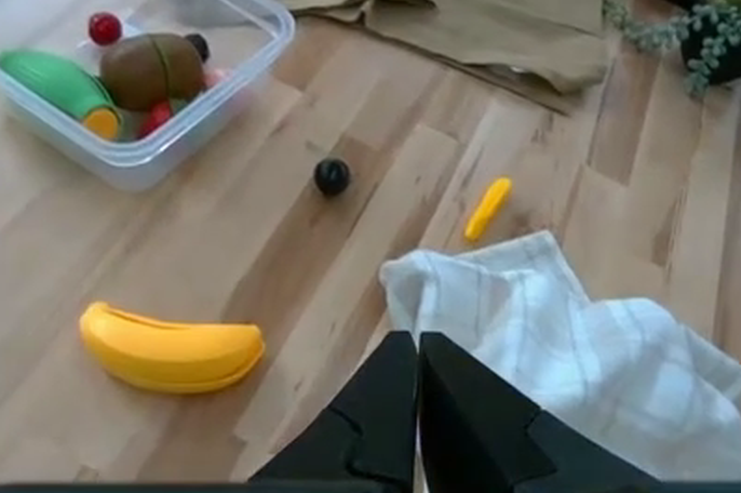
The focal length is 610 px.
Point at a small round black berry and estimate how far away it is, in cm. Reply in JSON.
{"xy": [332, 172], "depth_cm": 40.8}
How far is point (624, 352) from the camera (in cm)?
33.1
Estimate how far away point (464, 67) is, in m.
0.522
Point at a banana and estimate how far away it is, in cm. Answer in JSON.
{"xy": [166, 356], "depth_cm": 30.8}
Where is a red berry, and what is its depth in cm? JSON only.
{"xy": [103, 21], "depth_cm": 42.2}
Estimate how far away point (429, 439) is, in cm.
9.0
